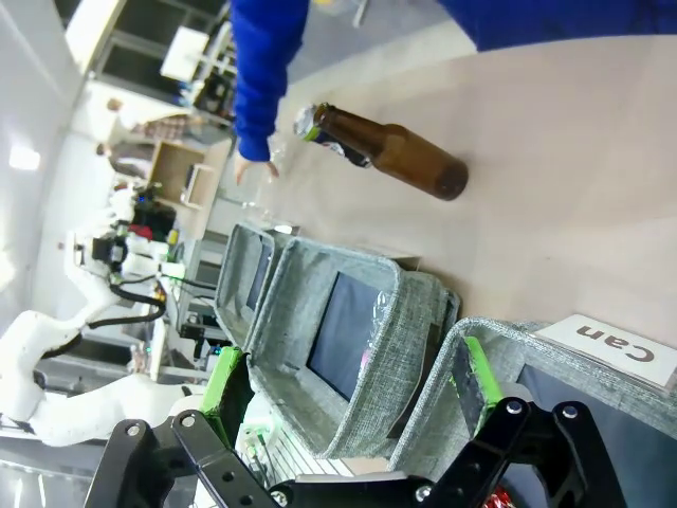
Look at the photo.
how far apart the spot at (x=570, y=221) and the spot at (x=177, y=309)
Report lengths in cm.
Approximately 220.6 centimetres.
How far into the scene is the spot at (x=463, y=290), counting from the camera? Report lengths in cm.
Approximately 40.8 centimetres.
Depth of the spot at (x=570, y=221) from the viewer? Report lengths in cm.
Approximately 31.4 centimetres.
Let me know the depth of the spot at (x=329, y=486). Report lengths in cm.
Approximately 8.1 centimetres.
I need to know if the spot at (x=312, y=74) is closer than 100 centimetres to the camera.
No.
Check whether the distance from the camera to the spot at (x=177, y=309) exceeds 380 centimetres.
No.
